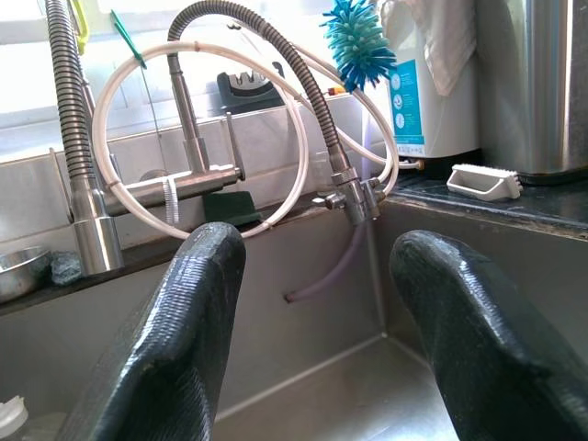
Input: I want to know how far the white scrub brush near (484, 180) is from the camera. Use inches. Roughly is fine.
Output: 14 in
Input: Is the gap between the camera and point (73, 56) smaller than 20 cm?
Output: no
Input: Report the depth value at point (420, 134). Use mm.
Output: 460 mm
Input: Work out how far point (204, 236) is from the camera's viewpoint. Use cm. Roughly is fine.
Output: 9 cm
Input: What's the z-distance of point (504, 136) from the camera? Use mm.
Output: 390 mm
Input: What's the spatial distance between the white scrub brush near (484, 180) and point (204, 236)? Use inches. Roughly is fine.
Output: 14 in
